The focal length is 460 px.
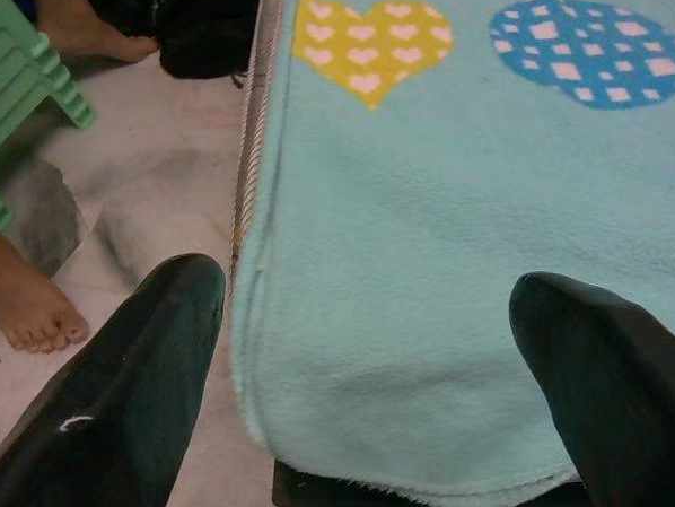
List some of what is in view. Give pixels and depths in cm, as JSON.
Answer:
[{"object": "blanket", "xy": [427, 268], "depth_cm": 21.8}]

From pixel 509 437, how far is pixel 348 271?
0.342 ft

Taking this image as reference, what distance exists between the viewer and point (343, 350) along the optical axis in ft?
0.644

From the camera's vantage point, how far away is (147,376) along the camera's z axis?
6.4 cm

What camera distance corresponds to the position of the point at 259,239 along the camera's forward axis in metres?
0.225

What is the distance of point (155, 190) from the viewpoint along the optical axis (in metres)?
0.805

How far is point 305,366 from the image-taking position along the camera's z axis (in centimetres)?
19.4

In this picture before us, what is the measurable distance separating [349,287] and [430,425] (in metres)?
0.070

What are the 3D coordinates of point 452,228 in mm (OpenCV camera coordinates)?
(58, -12, 231)

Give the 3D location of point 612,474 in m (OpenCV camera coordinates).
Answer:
(0.043, 0.035, 0.070)

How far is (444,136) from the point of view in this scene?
0.266 meters

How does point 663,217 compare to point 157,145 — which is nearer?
point 663,217

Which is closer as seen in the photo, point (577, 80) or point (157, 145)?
point (577, 80)

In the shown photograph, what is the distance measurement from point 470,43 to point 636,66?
0.110 meters

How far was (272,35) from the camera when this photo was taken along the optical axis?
335mm

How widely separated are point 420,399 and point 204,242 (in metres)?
0.620

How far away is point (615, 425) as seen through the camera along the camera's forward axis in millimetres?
68

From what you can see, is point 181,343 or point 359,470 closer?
point 181,343
